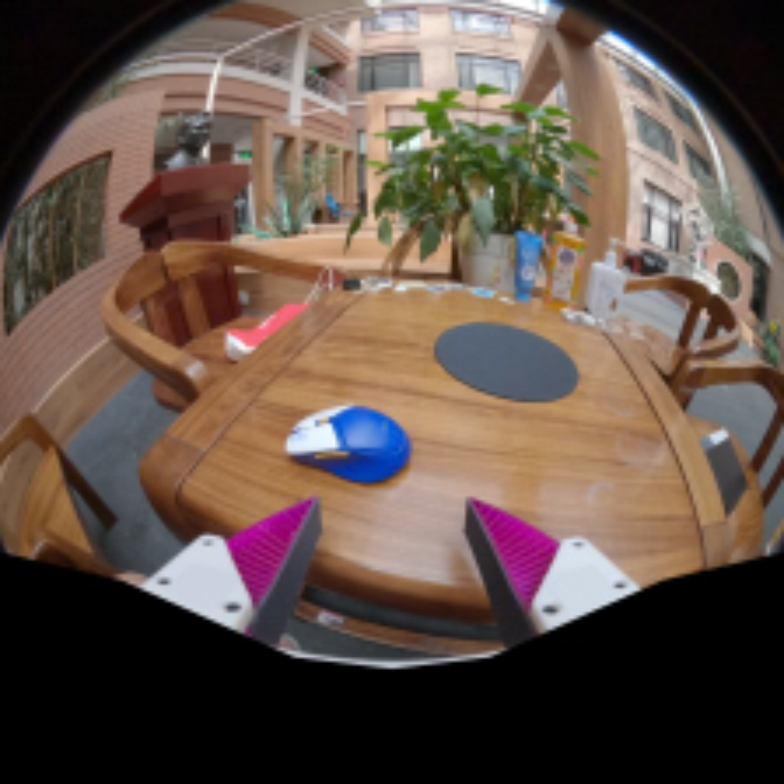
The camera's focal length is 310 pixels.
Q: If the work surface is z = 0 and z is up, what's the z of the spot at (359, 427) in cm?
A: Its height is 3.5 cm.
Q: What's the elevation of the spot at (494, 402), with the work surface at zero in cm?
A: Its height is 0.0 cm.
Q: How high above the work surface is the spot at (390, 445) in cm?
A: Its height is 2.6 cm.
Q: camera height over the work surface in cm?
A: The camera is at 20.7 cm.
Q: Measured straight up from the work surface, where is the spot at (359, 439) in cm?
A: It's 3.2 cm up.
